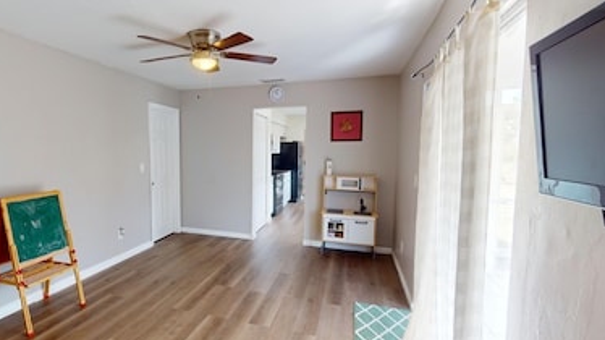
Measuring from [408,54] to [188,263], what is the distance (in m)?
3.34

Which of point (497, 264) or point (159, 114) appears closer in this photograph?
point (497, 264)

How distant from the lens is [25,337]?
81.2 inches

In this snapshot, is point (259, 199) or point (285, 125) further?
point (285, 125)

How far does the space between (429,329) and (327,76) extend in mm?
3231

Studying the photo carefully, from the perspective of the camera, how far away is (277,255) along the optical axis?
444 centimetres

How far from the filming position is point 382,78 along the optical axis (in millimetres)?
4708

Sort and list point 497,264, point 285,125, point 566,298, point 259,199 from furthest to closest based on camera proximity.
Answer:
1. point 285,125
2. point 259,199
3. point 497,264
4. point 566,298

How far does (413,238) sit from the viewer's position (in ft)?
11.5

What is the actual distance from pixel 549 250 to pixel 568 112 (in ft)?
1.66

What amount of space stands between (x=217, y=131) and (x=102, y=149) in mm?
1872

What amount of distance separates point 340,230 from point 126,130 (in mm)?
3015

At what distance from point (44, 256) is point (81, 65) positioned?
1.95 meters

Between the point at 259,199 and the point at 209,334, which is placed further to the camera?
the point at 259,199

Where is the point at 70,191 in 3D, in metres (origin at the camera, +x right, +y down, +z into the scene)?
(-2.37, 0.22, 2.93)

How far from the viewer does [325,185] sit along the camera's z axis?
15.3 ft

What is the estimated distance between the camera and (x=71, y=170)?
2.96 meters

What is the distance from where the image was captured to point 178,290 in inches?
122

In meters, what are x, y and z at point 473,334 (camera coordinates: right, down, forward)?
(0.68, 0.71, 1.63)

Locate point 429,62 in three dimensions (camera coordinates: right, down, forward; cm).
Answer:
(92, -85, 299)

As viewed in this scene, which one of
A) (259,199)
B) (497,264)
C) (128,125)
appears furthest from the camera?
(259,199)

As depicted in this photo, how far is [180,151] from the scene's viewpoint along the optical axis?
16.6ft

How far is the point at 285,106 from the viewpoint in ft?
15.9
